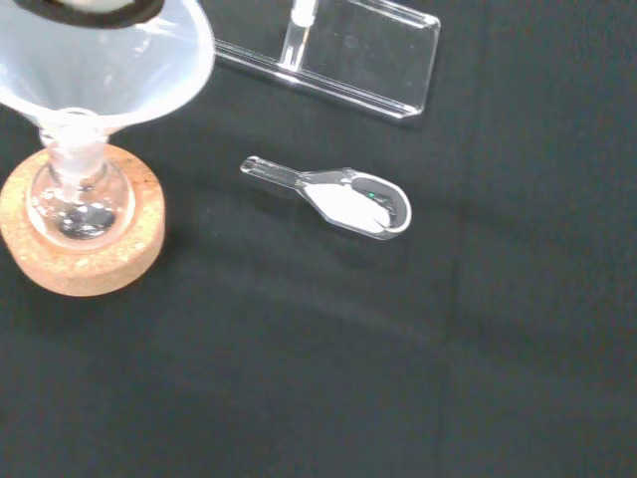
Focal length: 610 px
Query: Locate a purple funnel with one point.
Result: not in view
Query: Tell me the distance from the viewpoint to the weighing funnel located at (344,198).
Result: around 36.8 centimetres
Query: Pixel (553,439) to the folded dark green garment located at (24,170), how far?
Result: not in the image
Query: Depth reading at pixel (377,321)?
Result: around 35.4 centimetres
